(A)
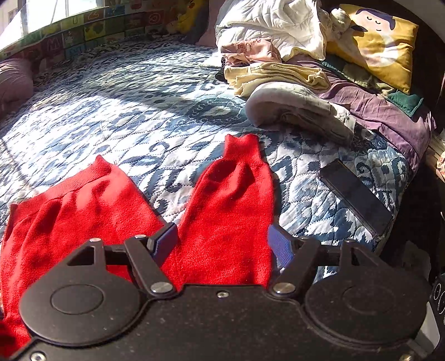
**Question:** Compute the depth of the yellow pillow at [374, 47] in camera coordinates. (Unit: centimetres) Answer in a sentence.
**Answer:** The estimated depth of the yellow pillow at [374, 47] from the camera is 47.4 cm.

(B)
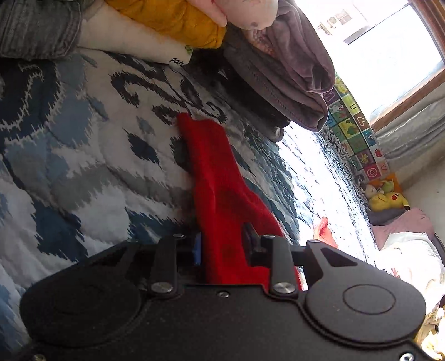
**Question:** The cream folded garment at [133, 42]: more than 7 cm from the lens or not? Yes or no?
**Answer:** yes

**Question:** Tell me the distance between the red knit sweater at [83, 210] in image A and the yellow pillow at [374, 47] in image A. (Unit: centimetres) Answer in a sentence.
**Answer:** The straight-line distance between the red knit sweater at [83, 210] in image A and the yellow pillow at [374, 47] in image A is 94.2 cm.

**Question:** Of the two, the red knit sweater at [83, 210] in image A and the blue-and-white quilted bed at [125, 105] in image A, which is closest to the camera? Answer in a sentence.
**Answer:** When the red knit sweater at [83, 210] in image A and the blue-and-white quilted bed at [125, 105] in image A are compared by distance to the camera, the closer is the red knit sweater.

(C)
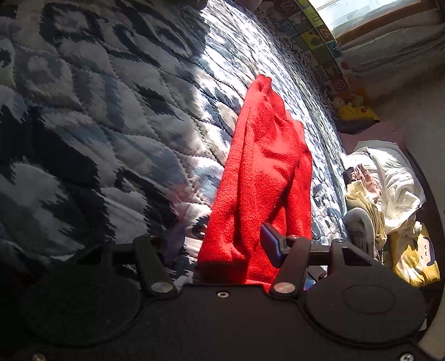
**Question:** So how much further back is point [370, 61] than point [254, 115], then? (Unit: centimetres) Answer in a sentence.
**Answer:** Relative to the camera, point [370, 61] is deeper than point [254, 115] by 101.9 cm.

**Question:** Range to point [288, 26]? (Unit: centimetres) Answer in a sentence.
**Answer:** From where the picture was taken, point [288, 26] is about 131.4 cm away.

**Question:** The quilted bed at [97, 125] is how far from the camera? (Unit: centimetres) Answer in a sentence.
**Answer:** The quilted bed at [97, 125] has a depth from the camera of 11.7 cm.

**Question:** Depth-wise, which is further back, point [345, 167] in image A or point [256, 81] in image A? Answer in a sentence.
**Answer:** Of point [345, 167] in image A and point [256, 81] in image A, the one with the larger depth is point [256, 81] in image A.

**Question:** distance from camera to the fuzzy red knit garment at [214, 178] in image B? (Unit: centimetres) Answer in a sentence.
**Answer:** Judging by eye, the fuzzy red knit garment at [214, 178] in image B is 17.7 cm from the camera.

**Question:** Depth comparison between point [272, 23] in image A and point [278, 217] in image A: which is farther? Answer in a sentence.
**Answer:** Checking point [272, 23] in image A against point [278, 217] in image A, the farther from the camera turns out to be point [272, 23] in image A.

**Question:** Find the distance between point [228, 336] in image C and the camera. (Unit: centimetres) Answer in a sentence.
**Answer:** Relative to the camera, point [228, 336] in image C sits at a depth of 4.2 cm.

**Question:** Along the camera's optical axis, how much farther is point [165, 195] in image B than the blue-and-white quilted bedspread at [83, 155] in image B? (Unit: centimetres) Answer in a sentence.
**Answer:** The range offset of point [165, 195] in image B beyond the blue-and-white quilted bedspread at [83, 155] in image B is 3.7 cm.

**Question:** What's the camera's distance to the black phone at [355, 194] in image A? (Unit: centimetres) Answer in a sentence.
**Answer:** The z-distance from the camera to the black phone at [355, 194] in image A is 30.7 cm.

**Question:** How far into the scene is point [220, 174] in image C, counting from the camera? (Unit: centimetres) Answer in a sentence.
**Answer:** From where the picture was taken, point [220, 174] in image C is about 19.6 cm away.

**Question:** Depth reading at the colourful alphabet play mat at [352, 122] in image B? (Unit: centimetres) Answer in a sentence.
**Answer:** The depth of the colourful alphabet play mat at [352, 122] in image B is 147.1 cm.

